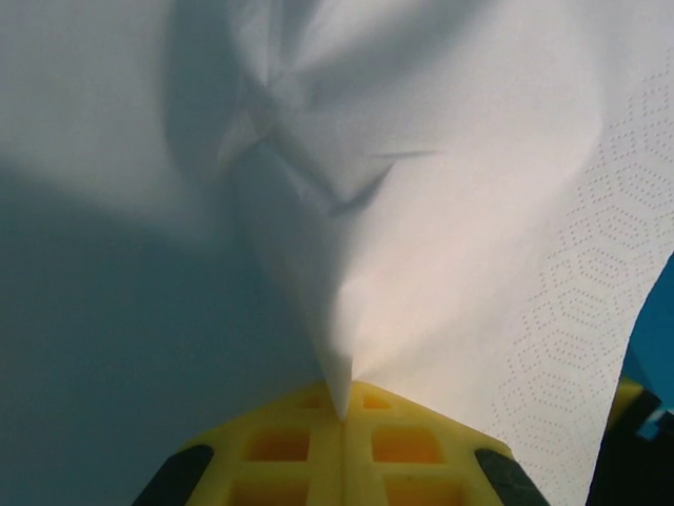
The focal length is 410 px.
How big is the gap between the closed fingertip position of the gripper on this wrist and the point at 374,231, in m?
0.041

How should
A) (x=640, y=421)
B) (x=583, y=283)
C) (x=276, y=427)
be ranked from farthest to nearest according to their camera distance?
(x=640, y=421)
(x=583, y=283)
(x=276, y=427)

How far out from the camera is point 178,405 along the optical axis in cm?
10.3

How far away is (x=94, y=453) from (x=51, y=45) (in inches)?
3.70

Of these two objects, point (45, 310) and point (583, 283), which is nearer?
point (45, 310)

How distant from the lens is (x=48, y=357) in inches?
3.76

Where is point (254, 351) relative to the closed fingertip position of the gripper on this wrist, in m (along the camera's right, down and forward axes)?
(-0.023, -0.008, 0.014)

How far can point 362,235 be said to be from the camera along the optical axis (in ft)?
0.325

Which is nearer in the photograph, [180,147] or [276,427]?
[276,427]

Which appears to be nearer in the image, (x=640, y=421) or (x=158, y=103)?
(x=158, y=103)

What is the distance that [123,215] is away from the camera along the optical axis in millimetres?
96

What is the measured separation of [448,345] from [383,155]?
5.7cm

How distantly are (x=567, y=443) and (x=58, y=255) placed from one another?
14.7 centimetres

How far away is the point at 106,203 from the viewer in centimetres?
9.5

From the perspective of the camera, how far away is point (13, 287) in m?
0.091

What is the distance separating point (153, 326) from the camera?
10.1 cm

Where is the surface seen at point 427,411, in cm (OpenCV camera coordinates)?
(1.6, 2.9, 7.4)

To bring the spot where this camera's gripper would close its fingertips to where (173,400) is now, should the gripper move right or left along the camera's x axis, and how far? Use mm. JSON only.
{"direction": "left", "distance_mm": 43}

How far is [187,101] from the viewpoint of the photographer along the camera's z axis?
9.7 cm

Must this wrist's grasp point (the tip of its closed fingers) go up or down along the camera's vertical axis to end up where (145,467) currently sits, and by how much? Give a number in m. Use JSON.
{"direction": "down", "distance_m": 0.020}

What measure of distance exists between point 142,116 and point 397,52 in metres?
0.062

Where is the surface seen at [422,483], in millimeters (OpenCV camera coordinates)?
(12, 32, 56)

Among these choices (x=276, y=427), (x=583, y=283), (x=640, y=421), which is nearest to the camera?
(x=276, y=427)

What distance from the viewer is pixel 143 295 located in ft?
0.326

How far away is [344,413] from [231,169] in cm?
6.1

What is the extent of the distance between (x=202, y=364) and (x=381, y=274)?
0.167ft

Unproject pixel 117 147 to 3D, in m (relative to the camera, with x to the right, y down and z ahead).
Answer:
(-0.051, -0.024, 0.094)
